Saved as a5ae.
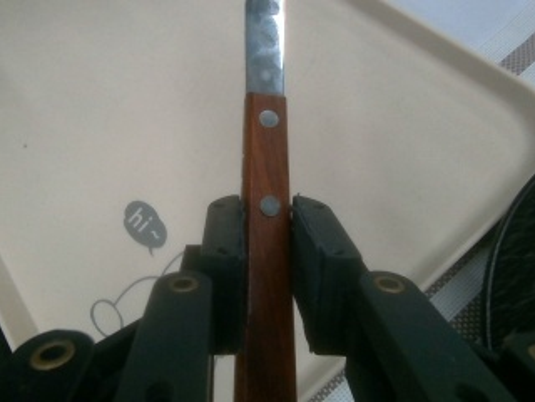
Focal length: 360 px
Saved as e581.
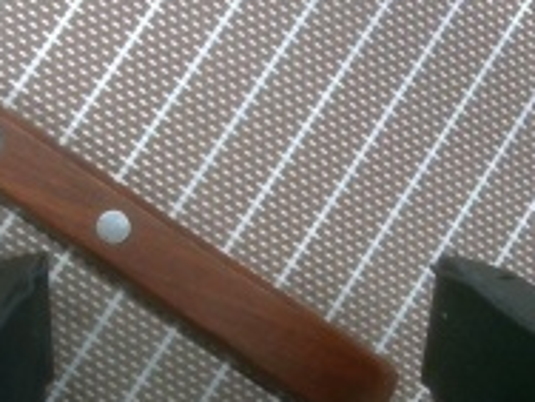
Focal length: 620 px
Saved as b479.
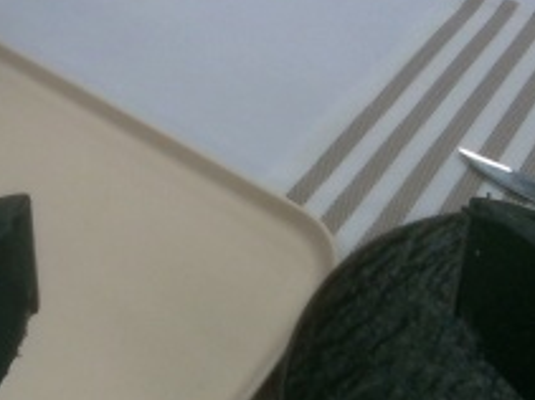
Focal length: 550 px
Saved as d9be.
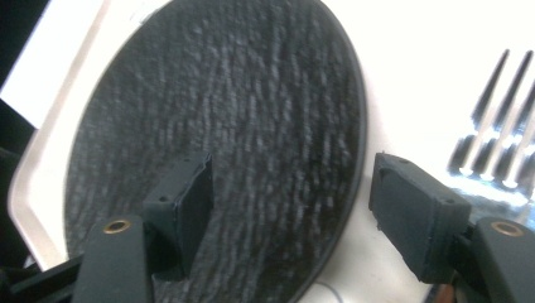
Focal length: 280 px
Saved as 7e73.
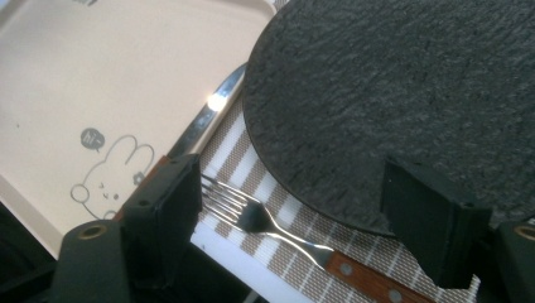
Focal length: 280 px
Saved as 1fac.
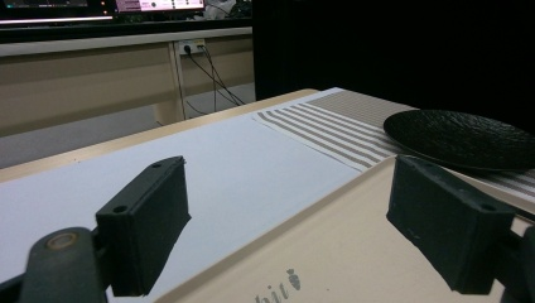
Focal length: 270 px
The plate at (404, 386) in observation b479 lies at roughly 21.9 cm from the camera.
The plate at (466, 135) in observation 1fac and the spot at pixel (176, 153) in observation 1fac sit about 46.1 cm from each other.
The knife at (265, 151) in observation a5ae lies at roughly 9.0 cm from the camera.
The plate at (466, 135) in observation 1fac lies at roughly 43.8 cm from the camera.
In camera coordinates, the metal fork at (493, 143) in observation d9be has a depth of 10.2 cm.
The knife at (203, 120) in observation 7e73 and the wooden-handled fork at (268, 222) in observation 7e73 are 9.5 cm apart.
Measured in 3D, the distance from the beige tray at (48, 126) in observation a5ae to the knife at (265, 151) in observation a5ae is 19.4 cm.
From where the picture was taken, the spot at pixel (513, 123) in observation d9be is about 10.1 cm away.
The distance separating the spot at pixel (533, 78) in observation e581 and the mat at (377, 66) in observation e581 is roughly 3.5 cm.
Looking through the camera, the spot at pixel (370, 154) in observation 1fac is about 42.0 cm away.
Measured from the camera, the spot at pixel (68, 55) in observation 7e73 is 30.0 cm away.
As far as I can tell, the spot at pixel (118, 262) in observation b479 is 25.9 cm from the camera.
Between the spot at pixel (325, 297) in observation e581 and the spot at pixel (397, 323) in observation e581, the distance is 1.6 cm.
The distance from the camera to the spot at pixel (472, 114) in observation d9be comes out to 10.7 cm.
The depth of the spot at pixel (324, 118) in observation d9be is 13.4 cm.
